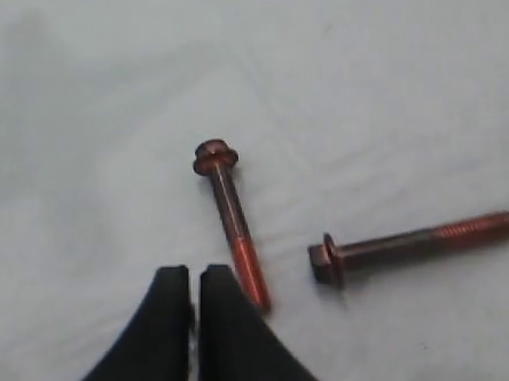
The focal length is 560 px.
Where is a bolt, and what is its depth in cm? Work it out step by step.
Location: (331, 261)
Edge pixels: (311, 263), (507, 238)
Span in pixels = √((507 - 311)² + (263 - 238)²) = 198 px
Physical span ≈ 6.7 cm
Distance = focal length × physical span / span in pixels = 560 × 6.7 / 198 = 18.9 cm
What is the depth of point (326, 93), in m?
0.245
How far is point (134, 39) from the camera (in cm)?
29.5
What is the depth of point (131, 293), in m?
0.226
